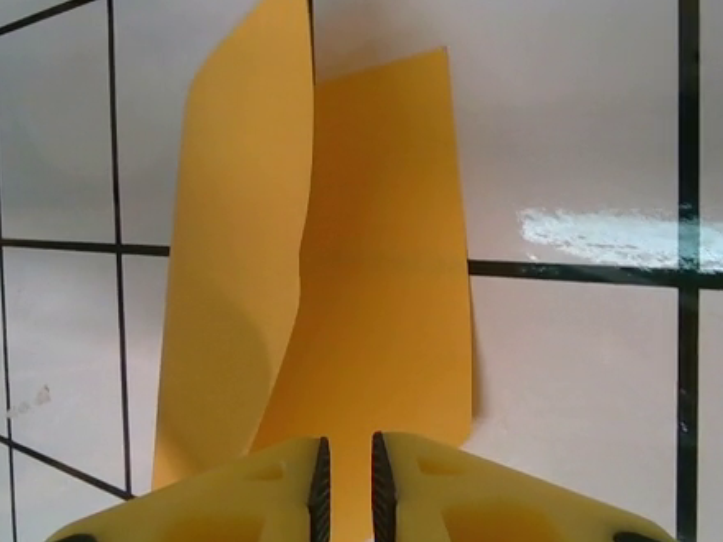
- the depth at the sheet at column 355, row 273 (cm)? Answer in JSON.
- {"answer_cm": 18.3}
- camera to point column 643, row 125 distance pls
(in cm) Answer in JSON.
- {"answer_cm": 13.7}
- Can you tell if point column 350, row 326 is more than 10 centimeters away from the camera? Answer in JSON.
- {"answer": true}
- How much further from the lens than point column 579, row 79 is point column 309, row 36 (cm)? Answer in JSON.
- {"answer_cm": 4.1}
